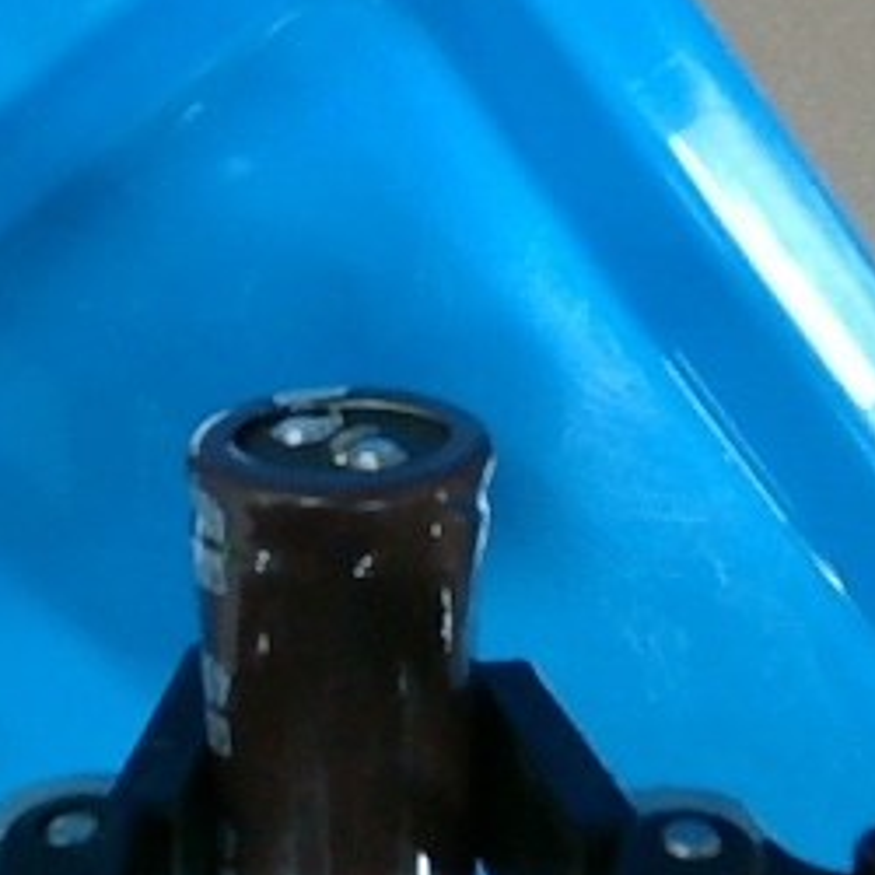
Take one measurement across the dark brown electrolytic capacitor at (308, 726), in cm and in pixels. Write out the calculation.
Real span ~ 2.5 cm
Opposite edges: (208, 726), (470, 726)
Span in the image = 470 - 208 = 262 px
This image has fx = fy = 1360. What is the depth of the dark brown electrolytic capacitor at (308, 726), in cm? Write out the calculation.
Depth = focal length * real span / span in the image = 1360 * 2.5 / 262 = 13.0 cm
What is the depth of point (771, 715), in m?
0.188
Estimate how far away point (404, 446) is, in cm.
13.1
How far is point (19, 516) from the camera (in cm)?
17.0
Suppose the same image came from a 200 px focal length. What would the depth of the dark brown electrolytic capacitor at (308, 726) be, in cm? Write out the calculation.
Depth = focal length * real span / span in the image = 200 * 2.5 / 262 = 1.9 cm
